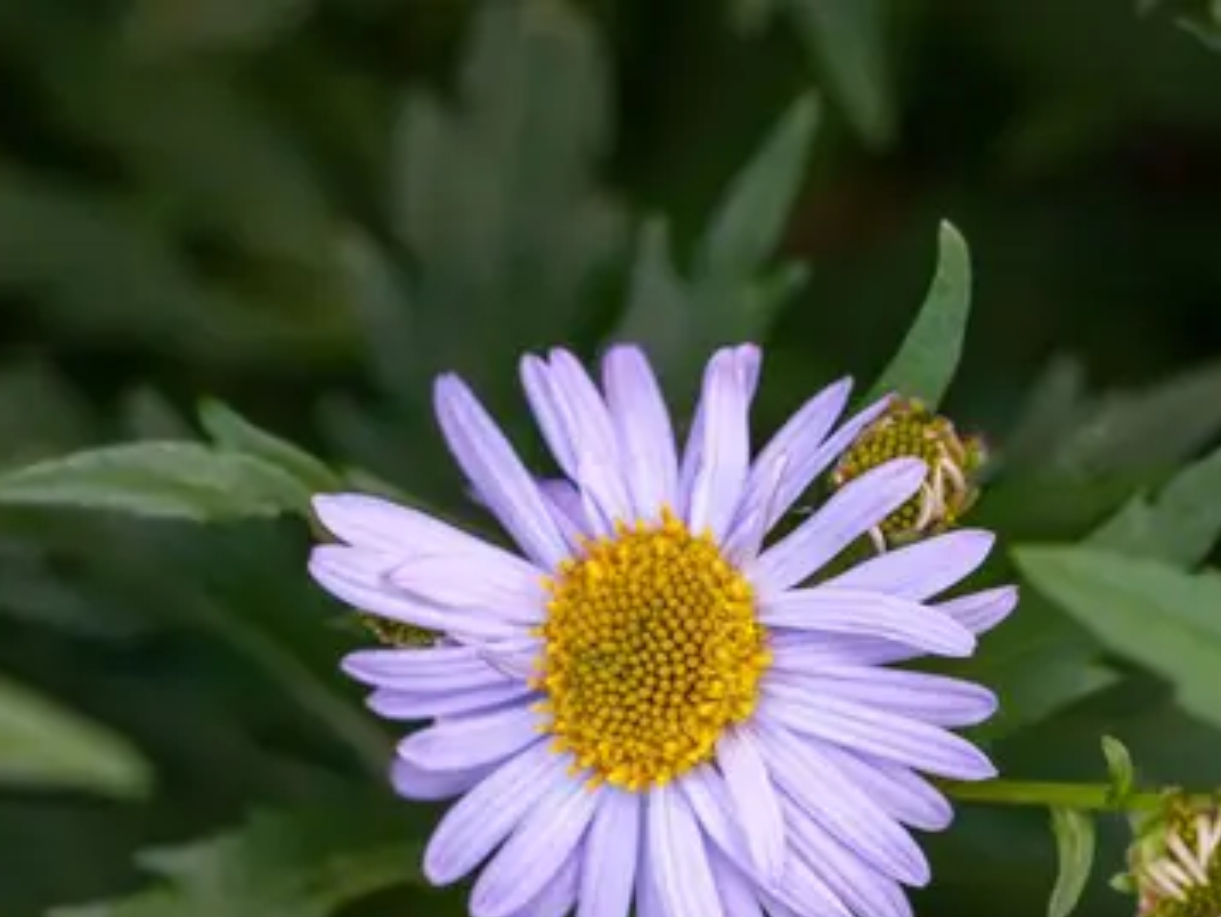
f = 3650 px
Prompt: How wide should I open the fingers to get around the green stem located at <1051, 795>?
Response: Around 0.1 centimeters across.

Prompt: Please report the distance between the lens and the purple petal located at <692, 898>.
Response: Somewhere near 17.7 centimeters.

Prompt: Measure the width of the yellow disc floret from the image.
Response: My estimate is 1.1 centimeters.

